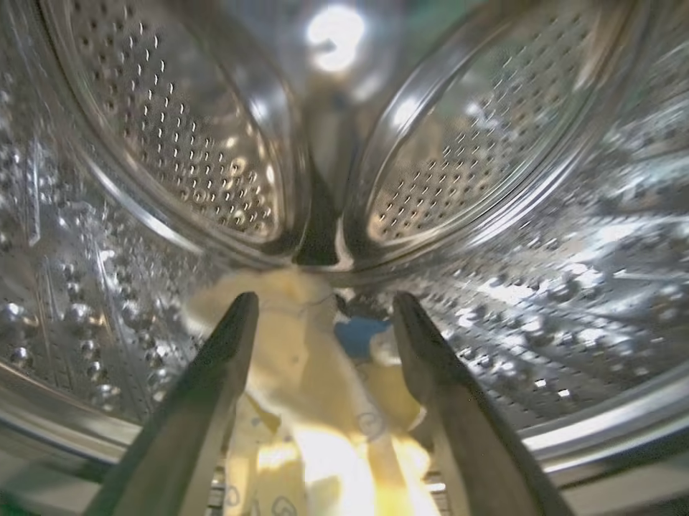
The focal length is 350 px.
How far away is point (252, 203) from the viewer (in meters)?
0.323

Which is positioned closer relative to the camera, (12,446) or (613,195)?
(12,446)

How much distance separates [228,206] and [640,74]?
335mm

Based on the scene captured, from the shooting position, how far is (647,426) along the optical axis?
4.72 inches

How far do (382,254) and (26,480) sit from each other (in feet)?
0.945

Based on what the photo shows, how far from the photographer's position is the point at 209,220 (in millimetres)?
316

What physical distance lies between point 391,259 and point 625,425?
9.19 inches

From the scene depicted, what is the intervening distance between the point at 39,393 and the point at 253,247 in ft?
0.717

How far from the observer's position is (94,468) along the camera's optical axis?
0.129 m

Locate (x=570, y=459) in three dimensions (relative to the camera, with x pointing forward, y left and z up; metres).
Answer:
(0.130, -0.083, -0.074)

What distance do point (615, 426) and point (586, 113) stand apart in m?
0.245

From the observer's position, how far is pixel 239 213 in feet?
1.065

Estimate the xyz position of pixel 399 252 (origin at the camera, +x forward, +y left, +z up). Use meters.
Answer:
(0.342, -0.053, 0.004)

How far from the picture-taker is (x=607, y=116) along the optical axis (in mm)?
263

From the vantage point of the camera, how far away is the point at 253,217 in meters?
0.329

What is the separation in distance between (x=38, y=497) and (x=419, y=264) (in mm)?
295

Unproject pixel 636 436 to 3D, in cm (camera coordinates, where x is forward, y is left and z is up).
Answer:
(12.1, -10.1, -6.2)

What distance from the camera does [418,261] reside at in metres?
0.337

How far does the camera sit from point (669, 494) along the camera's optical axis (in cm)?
10.9
